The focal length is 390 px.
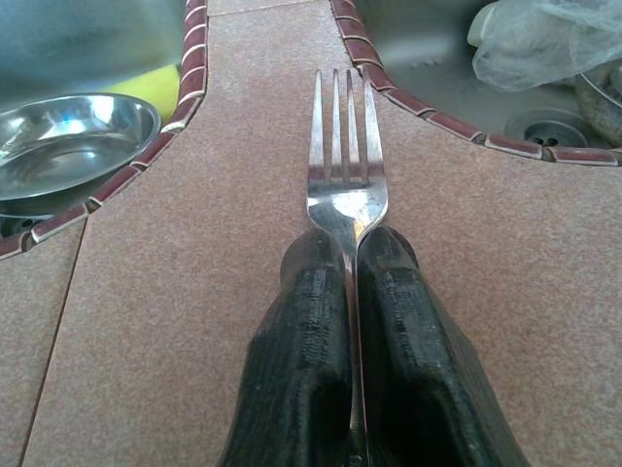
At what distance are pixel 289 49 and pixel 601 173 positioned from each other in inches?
5.16

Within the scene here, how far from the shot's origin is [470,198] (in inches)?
4.62

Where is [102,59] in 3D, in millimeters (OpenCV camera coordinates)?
(-210, -170, 395)

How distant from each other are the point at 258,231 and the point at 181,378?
0.045 meters

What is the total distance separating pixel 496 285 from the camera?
101 millimetres

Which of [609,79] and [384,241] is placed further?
[609,79]

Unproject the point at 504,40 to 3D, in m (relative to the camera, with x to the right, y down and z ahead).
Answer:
(0.167, -0.160, 0.332)

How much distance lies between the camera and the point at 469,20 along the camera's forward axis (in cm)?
40.5

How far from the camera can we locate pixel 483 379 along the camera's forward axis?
0.063m

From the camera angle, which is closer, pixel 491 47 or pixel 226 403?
pixel 226 403

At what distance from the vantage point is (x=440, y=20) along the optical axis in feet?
1.330

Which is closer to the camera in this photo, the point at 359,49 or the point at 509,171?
the point at 509,171

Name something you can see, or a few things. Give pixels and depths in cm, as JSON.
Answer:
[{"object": "silver fork", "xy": [347, 202], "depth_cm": 12.2}]

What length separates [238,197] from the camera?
0.127 metres

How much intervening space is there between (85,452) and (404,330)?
78 millimetres

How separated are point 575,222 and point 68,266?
14.9 cm

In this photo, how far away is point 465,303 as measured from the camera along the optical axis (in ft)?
0.324

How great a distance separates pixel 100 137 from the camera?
12.10 inches
